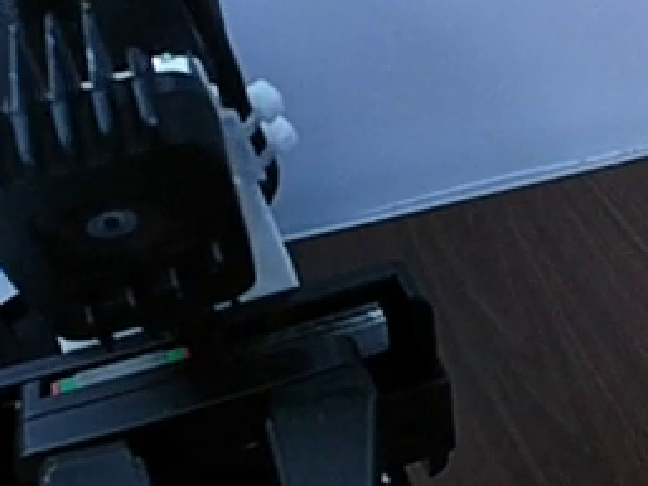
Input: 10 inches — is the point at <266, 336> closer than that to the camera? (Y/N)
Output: Y
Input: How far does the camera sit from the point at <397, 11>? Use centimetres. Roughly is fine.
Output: 66 centimetres
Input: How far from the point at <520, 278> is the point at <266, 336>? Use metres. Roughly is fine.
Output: 0.50 metres
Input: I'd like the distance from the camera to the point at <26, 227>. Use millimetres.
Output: 107 millimetres
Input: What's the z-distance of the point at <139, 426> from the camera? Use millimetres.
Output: 155 millimetres
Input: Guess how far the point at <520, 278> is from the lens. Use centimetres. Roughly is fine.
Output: 65 centimetres
